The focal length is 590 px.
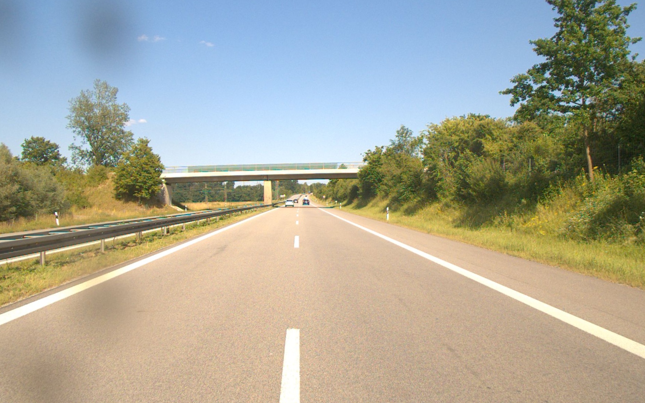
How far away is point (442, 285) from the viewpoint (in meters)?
10.5

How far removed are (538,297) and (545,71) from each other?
787 inches

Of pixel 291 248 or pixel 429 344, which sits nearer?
pixel 429 344

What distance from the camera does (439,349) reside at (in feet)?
19.8

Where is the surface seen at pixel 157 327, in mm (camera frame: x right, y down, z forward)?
(-1967, 1428, 7108)

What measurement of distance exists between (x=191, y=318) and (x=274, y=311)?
1158mm

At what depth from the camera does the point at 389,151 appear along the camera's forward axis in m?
72.1

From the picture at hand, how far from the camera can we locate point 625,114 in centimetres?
2554

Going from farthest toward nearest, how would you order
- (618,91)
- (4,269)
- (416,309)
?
(618,91)
(4,269)
(416,309)

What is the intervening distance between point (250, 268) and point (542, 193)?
20667 millimetres

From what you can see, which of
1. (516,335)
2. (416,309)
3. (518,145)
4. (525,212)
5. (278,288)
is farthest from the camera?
(518,145)

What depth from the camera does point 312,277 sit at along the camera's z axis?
11.6 m

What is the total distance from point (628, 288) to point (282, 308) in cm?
629

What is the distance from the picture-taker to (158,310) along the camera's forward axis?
26.7 ft

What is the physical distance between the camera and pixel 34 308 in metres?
8.14

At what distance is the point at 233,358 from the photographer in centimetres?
579

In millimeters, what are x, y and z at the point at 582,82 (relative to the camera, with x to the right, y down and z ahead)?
(11340, -4929, 25864)

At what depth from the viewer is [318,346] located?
6.23m

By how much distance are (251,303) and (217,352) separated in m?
2.81

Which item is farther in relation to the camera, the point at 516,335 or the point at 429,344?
the point at 516,335

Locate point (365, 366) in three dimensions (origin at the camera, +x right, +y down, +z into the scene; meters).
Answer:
(0.38, 1.42, 5.40)

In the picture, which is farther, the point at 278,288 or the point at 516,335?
the point at 278,288

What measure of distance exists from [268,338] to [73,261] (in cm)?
895
